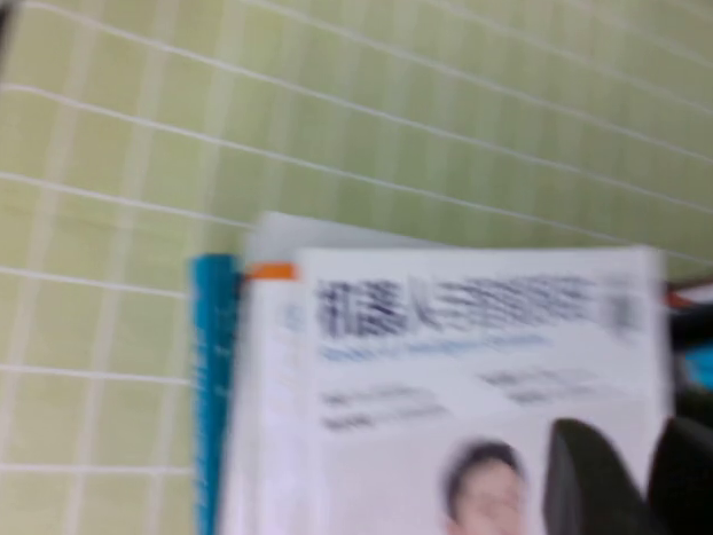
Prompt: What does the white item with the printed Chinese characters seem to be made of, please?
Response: It seems to be made of paper.

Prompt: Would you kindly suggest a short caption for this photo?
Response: Stacked publications on a checked surface

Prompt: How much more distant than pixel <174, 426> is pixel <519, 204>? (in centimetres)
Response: 12.0

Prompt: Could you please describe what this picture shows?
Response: A blurry view from above shows a stack of books or magazines, the top one with a white cover bearing Chinese characters and part of a person's picture, on a yellow-green surface with a white grid pattern, with dark gripper fingers at the lower right.

